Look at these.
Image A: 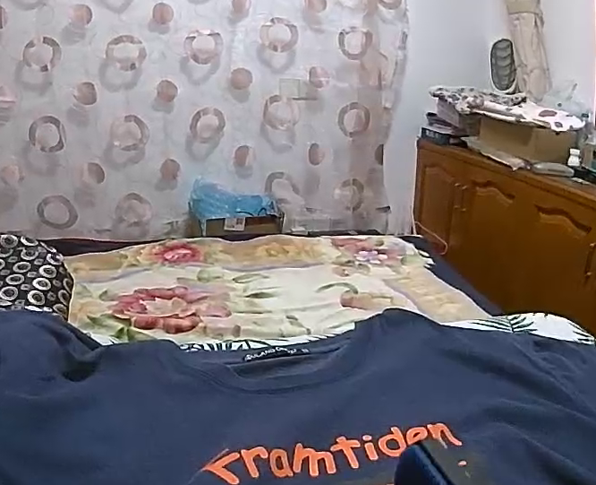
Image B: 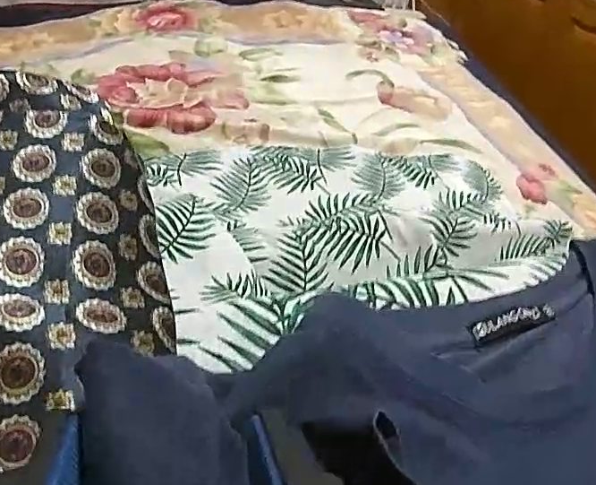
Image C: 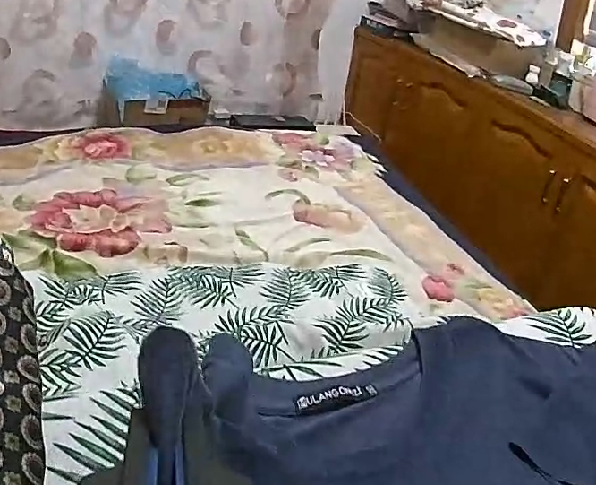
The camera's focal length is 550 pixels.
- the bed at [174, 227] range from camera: 3.2 ft
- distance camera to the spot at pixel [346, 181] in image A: 7.6 ft
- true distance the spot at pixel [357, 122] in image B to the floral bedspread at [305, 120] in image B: 0.3 ft
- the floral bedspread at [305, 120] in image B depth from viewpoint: 2.9 ft
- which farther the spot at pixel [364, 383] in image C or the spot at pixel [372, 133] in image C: The spot at pixel [372, 133] in image C
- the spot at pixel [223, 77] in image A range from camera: 6.8 ft
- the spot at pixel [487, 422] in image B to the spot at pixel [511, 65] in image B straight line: 5.7 ft
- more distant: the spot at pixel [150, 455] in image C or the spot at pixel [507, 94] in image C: The spot at pixel [507, 94] in image C
